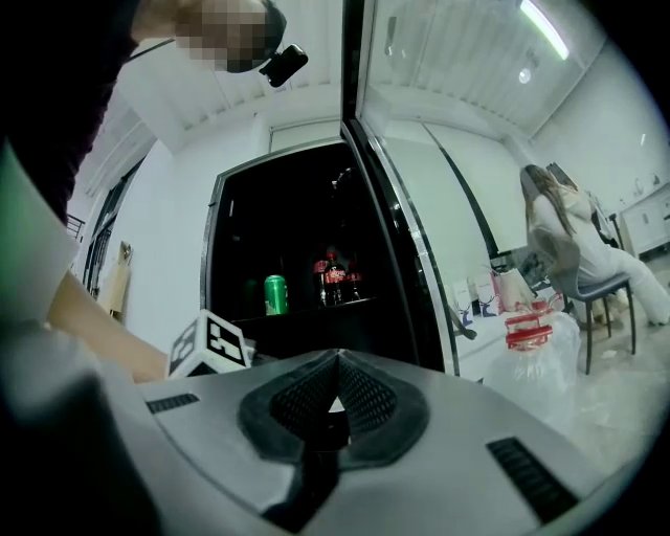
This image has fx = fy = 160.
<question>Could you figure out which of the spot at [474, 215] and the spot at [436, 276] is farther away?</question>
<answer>The spot at [474, 215]</answer>
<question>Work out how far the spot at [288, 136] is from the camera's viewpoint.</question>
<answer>1.281 meters</answer>
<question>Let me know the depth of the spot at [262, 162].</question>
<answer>0.317 meters</answer>
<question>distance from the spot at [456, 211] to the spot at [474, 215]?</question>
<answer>0.213 meters</answer>
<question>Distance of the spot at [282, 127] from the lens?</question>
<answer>1.308 meters</answer>
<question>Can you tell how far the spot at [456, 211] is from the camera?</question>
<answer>1.077 meters</answer>
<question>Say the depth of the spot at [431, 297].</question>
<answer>0.170 meters</answer>
